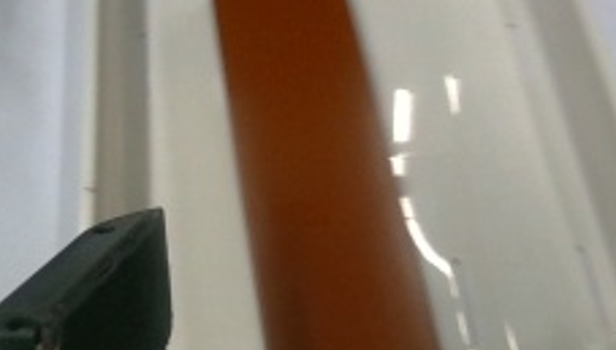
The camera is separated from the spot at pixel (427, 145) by 0.257 m.
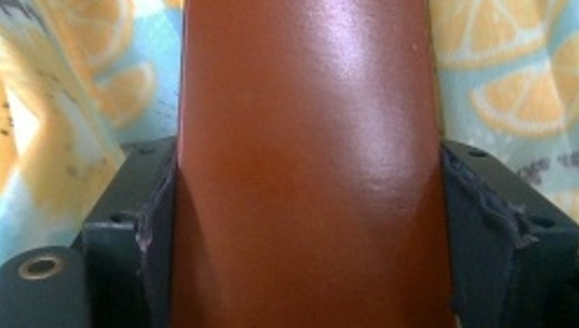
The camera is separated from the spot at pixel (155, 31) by 0.177 m.
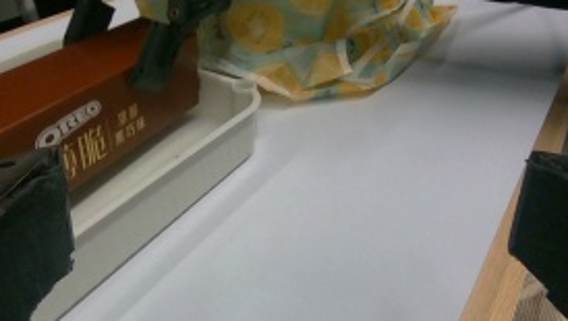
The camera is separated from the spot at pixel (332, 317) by 0.197 m.
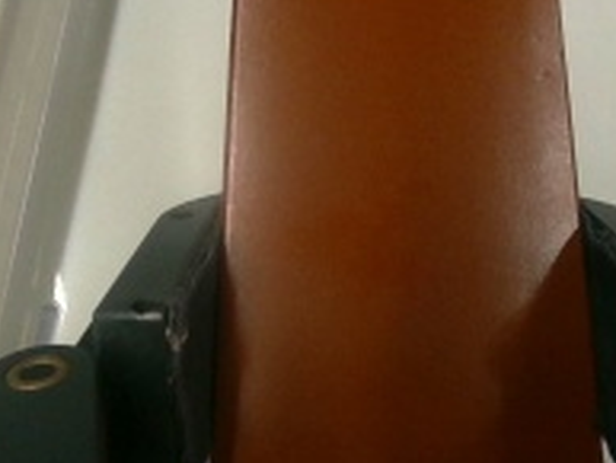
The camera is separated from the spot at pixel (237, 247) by 0.082 m.
